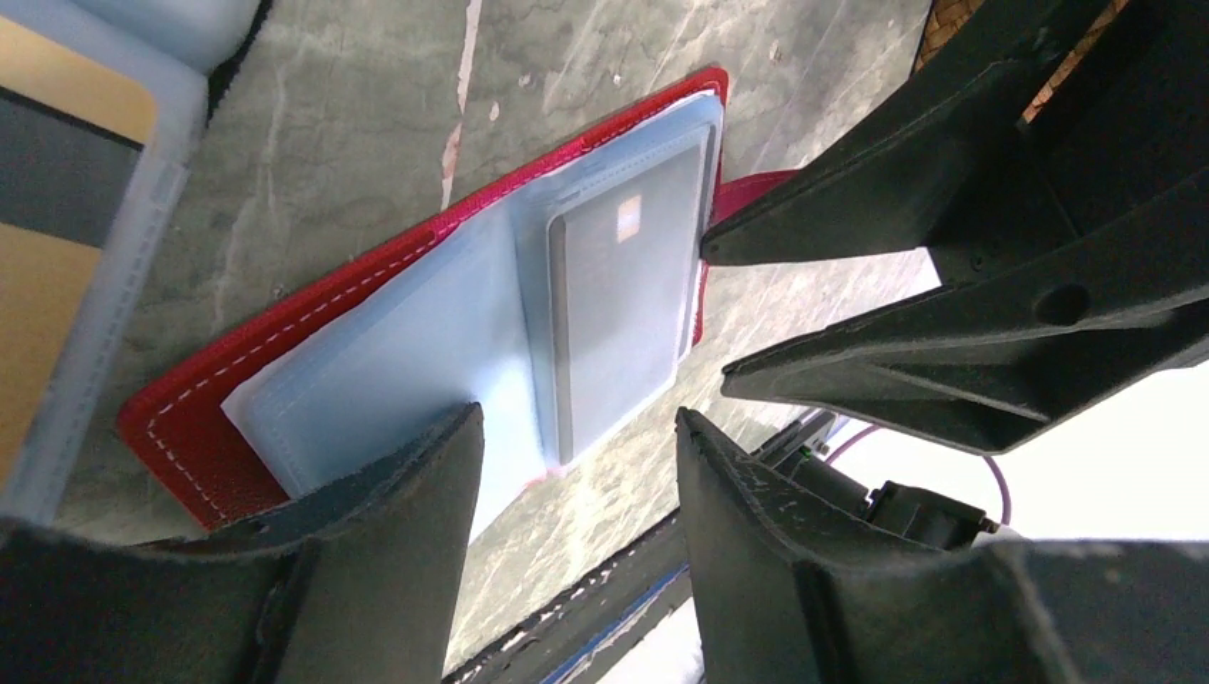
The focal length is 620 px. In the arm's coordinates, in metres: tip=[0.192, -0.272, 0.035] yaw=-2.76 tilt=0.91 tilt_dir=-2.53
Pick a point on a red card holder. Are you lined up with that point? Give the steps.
Red card holder: at (178, 431)
Going straight down, the gripper lands at: (524, 384)
Error right in the image ≈ -0.068 m
Error up in the image ≈ 0.036 m, after correcting for the viewing angle (in raw pixels, the point is below the landing spot)
Image right, in the arm's axes = (cos(yaw), sin(yaw)) = (cos(-2.76), sin(-2.76)) = (-0.928, -0.372)
Image up, in the arm's axes = (-sin(yaw), cos(yaw)) = (0.372, -0.928)
Move = error right * image right + error up * image up = -0.068 * (-0.928, -0.372) + 0.036 * (0.372, -0.928) = (0.076, -0.008) m
Goal = tip + move = (0.192, -0.272) + (0.076, -0.008) = (0.268, -0.280) m
Distance to move = sqrt(0.076^2 + (-0.008)^2) = 0.076 m
Lined up (within 0.02 m)? 0.076 >= 0.02, so no
